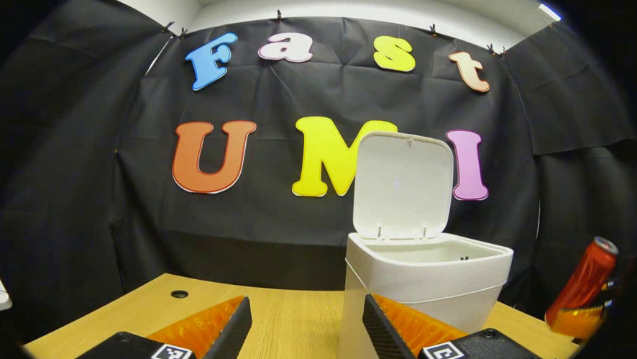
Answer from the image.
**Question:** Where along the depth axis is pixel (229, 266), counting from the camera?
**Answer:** Roughly 0.671 metres.

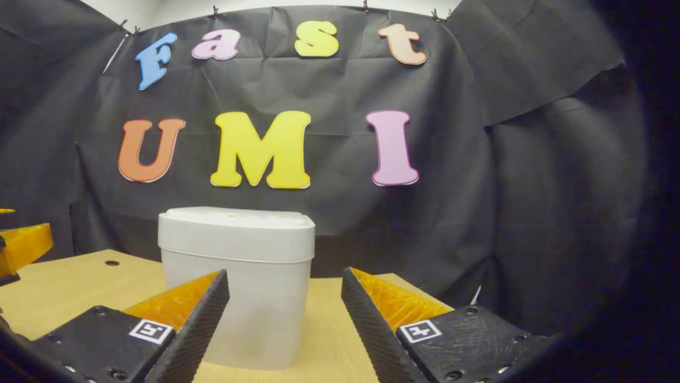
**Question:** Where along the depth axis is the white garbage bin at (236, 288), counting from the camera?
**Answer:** Roughly 0.246 metres.

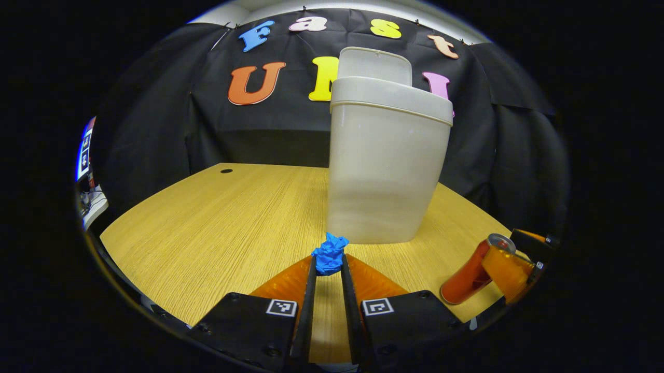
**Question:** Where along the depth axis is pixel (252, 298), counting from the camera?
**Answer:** Roughly 0.066 metres.

